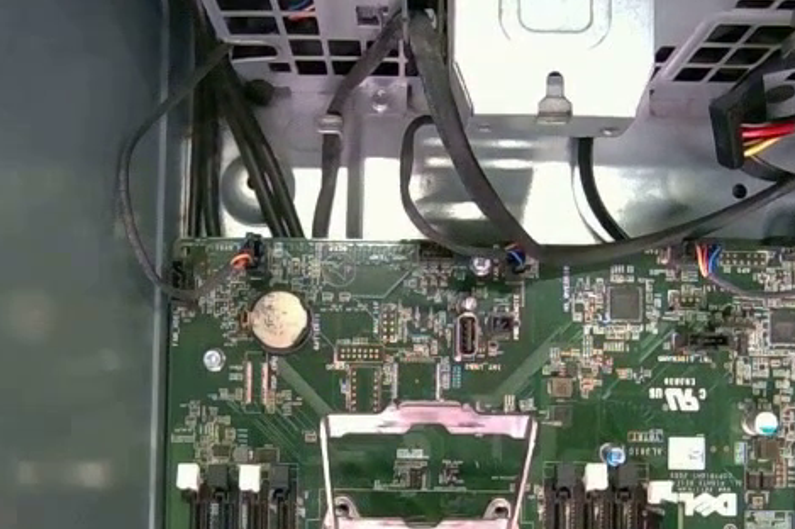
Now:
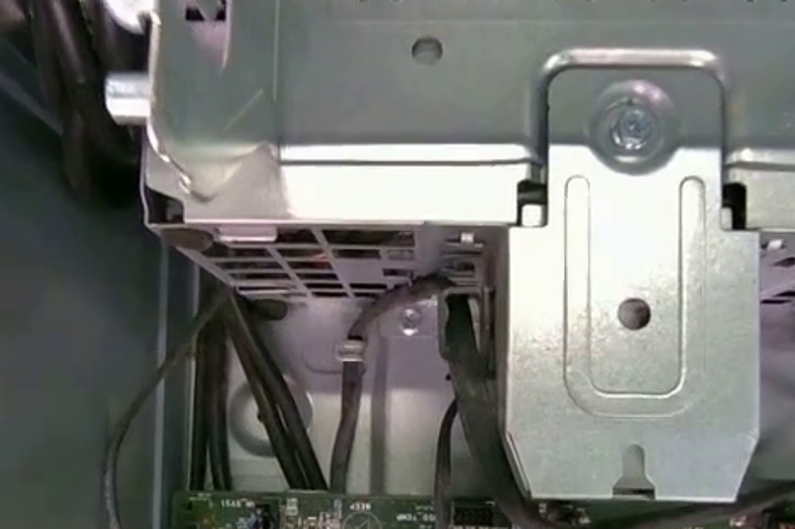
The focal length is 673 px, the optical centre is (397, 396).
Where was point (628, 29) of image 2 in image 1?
out of view
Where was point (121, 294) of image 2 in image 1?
[131, 30]
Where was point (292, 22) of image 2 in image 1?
out of view
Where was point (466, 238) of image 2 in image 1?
out of view
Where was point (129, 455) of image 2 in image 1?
[137, 178]
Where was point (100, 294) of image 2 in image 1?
[116, 17]
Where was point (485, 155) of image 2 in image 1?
out of view
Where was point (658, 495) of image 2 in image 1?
[574, 110]
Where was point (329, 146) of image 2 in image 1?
out of view
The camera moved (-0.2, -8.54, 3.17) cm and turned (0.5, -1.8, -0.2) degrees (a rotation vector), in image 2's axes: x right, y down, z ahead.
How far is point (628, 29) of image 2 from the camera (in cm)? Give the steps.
Same point in image 1: out of view, so can't triangulate
Estimated depth: about 13.0 cm
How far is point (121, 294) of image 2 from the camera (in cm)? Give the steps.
Same point in image 1: (131, 30)
Lens distortion: small
Without the rotation = (131, 30) rotated by (-0.5, 1.8, 0.2) degrees = (158, 41)
Shift in y = 41 - 294 = -253 px
Pixels from centre = 41 - 396 = -355 px
Depth = (focal length * move down - pixels from centre * move ahead) / shift = (673 * (-8.54) - (-355) * 3.17) / (-253) = (-5747.42 - (-1125.35)) / (-253) = -4622.07 / (-253) = 18.3 cm
